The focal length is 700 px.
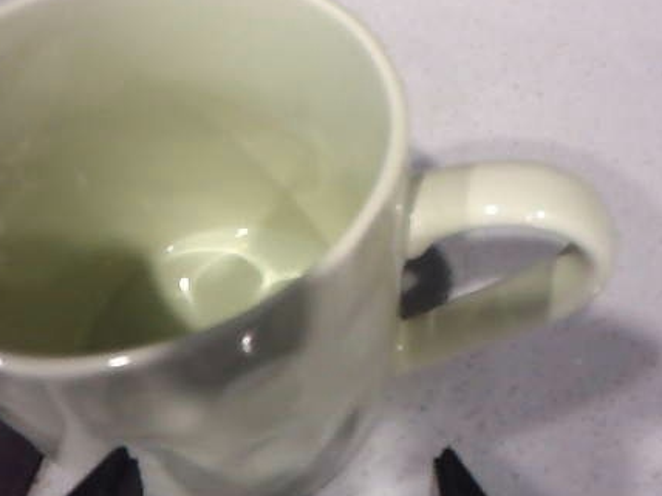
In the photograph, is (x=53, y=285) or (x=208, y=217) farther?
(x=208, y=217)

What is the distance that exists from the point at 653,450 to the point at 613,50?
0.147 m

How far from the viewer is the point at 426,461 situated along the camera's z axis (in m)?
0.171

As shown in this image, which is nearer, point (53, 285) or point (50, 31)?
point (50, 31)

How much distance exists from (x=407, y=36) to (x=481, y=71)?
0.034 m

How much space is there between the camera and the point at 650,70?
242mm

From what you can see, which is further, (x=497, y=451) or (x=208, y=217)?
(x=208, y=217)

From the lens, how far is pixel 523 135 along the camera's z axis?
0.229m

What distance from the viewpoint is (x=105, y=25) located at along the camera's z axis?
0.147 metres

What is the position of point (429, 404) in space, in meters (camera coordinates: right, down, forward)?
(0.025, 0.039, 0.179)

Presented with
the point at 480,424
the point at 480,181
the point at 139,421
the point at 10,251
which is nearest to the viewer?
the point at 139,421

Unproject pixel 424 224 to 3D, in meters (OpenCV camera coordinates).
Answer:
(0.018, -0.004, 0.132)

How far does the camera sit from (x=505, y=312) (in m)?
0.153

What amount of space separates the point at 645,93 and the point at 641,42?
27 millimetres

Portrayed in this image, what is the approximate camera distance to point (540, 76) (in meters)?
0.244

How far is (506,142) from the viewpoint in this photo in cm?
22.7

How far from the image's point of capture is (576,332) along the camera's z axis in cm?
18.7

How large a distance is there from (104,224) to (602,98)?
0.546 ft

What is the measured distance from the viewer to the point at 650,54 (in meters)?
0.246

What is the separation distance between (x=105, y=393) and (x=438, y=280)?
0.117 metres

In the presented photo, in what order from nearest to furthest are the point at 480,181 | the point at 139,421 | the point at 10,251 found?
the point at 139,421, the point at 480,181, the point at 10,251

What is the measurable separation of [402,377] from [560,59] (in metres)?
0.137

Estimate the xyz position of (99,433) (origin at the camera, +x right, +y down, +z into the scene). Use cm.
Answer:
(-3.5, 2.8, 11.0)
